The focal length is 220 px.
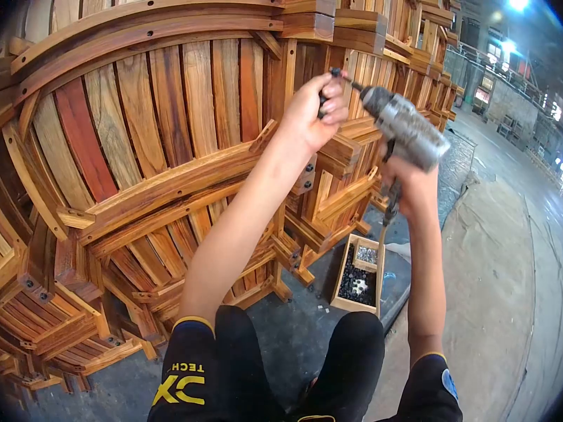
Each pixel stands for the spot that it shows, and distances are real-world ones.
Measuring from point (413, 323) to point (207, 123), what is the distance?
50.7 centimetres

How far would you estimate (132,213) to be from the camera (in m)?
0.289

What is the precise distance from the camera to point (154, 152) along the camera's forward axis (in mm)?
308

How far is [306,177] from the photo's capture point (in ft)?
1.404

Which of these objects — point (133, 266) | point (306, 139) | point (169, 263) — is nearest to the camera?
point (306, 139)

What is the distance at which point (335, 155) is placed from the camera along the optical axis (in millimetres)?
484

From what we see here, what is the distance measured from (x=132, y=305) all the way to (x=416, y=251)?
60.8 cm

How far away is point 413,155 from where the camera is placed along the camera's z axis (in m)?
0.211

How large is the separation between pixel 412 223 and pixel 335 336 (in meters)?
0.307

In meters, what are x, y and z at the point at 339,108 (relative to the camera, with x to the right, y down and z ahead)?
(0.074, -0.132, 0.248)

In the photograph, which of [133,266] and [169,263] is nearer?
[133,266]

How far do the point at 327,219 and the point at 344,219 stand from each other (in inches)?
12.12

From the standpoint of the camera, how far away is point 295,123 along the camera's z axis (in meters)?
0.237

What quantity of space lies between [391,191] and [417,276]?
140 mm

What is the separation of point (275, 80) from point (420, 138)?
11.25 inches

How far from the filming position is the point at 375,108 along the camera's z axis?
0.221m

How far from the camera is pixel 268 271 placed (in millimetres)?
816

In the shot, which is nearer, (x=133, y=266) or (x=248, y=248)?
(x=248, y=248)

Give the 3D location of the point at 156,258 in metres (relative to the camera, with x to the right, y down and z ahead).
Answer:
(-0.295, 0.111, 0.439)

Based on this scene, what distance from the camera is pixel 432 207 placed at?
22.8 cm

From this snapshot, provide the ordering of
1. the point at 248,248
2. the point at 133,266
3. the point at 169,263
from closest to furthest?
the point at 248,248, the point at 133,266, the point at 169,263

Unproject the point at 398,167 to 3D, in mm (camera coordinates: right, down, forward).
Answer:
(142, -52, 231)

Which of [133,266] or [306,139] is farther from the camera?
[133,266]
